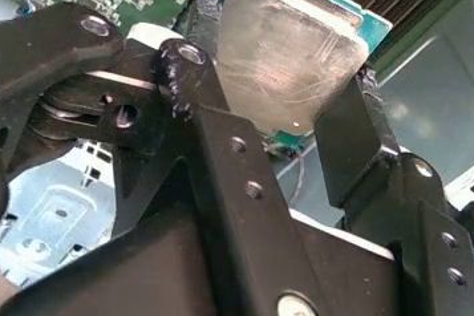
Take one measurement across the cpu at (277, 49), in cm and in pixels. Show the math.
True size ≈ 4.0 cm
Endpoints: (219, 17), (341, 85)
Size in pixels = √((341 - 219)² + (85 - 17)²) = 140 px
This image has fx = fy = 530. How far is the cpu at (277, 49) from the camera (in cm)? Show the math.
Distance = focal length × true size / size in pixels = 530 × 4.0 / 140 = 15.1 cm
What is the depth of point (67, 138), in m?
0.100
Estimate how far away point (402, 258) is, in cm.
9.0
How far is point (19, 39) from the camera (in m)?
0.089
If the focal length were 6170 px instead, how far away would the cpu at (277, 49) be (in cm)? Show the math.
Distance = focal length × true size / size in pixels = 6170 × 4.0 / 140 = 176.3 cm
